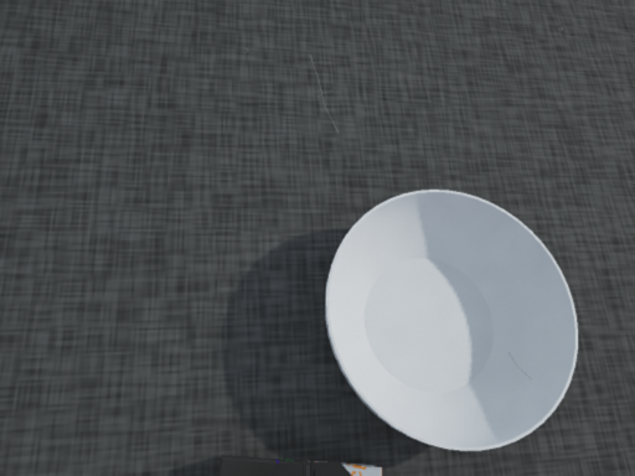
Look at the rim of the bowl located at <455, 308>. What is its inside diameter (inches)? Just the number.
4.0
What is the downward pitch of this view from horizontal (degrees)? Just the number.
67
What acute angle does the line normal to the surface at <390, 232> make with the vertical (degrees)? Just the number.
45
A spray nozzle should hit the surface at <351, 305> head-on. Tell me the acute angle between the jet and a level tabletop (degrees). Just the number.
54
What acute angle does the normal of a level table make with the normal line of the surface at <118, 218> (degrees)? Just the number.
0
